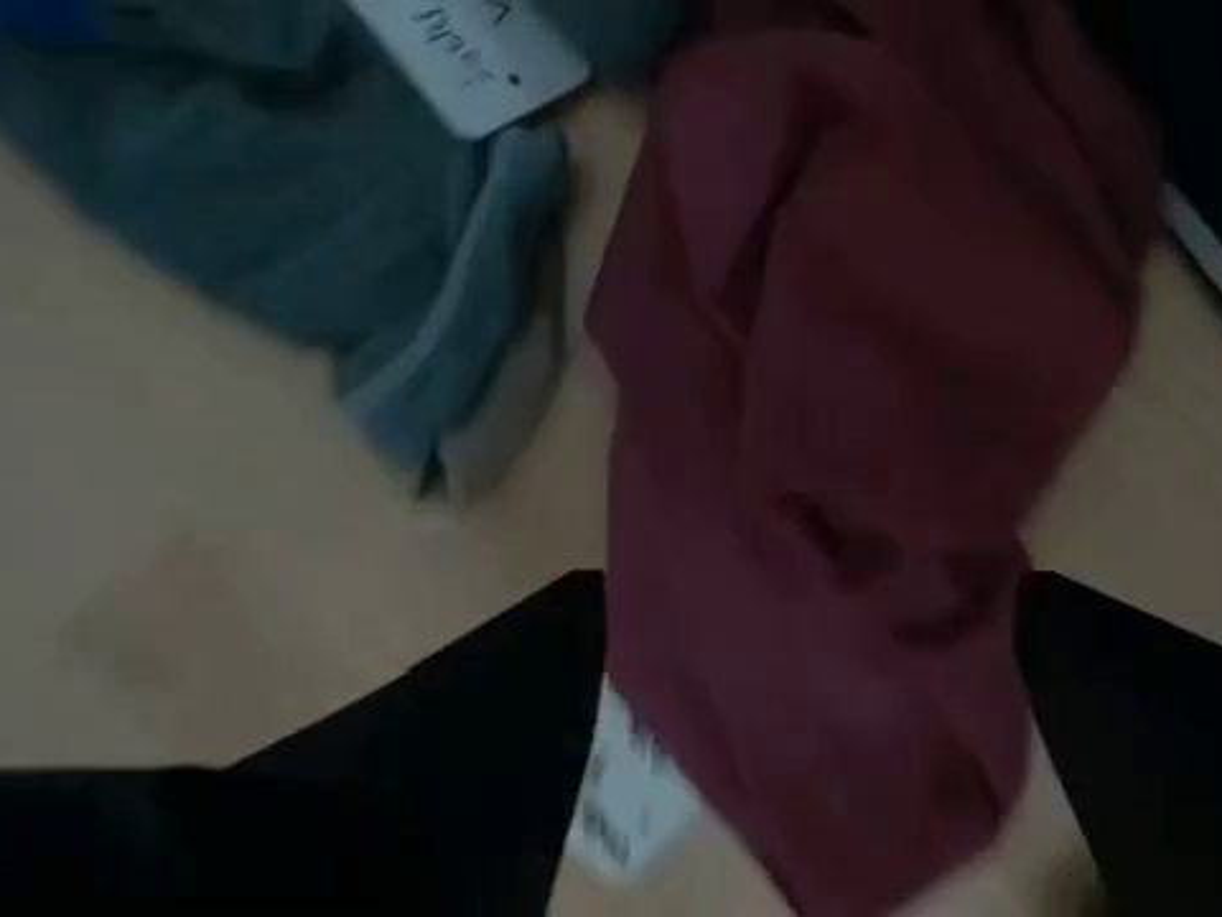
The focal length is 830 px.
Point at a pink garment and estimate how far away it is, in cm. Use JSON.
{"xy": [869, 284], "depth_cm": 16.9}
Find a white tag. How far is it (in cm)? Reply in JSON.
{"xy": [490, 64], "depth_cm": 17.6}
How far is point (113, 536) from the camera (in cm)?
18.7
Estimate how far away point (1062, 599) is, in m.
0.095
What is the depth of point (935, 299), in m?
0.170
